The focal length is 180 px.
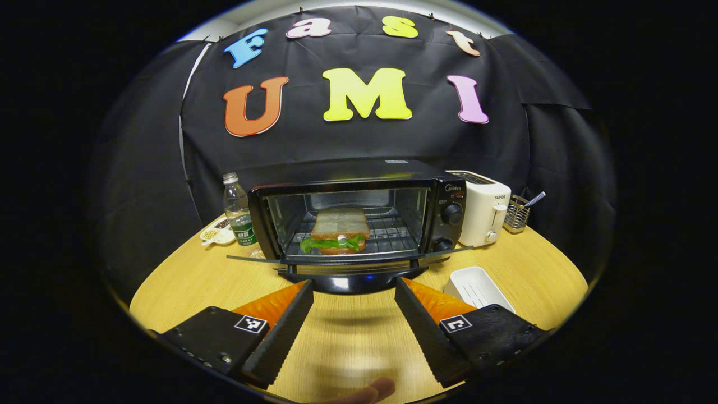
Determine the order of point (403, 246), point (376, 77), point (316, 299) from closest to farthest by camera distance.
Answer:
point (316, 299), point (403, 246), point (376, 77)

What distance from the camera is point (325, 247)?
0.281m

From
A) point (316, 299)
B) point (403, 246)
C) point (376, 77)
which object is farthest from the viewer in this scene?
point (376, 77)

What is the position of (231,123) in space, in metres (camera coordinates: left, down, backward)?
(0.514, -0.388, -0.529)

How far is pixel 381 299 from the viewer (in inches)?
9.28

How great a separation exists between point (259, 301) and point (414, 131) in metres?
0.691

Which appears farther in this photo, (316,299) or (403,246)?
(403,246)

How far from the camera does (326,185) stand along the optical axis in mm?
215

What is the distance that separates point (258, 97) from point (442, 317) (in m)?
0.848

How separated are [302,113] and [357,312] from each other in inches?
27.22

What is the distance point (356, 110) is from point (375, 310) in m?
0.671

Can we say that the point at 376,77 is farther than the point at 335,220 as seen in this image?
Yes

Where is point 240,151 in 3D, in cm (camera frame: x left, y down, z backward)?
(46.2, -24.8, -57.6)

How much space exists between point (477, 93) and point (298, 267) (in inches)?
38.27

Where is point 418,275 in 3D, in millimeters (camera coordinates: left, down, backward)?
(-108, 136, -276)

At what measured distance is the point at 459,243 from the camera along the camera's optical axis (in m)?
0.343

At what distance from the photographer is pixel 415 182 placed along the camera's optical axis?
217 millimetres

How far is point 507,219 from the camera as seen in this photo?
0.362m

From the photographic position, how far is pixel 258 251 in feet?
1.044

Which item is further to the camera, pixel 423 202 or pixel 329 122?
pixel 329 122

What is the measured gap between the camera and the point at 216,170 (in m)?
0.584

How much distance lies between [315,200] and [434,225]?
0.301 metres

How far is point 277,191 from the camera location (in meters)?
0.217
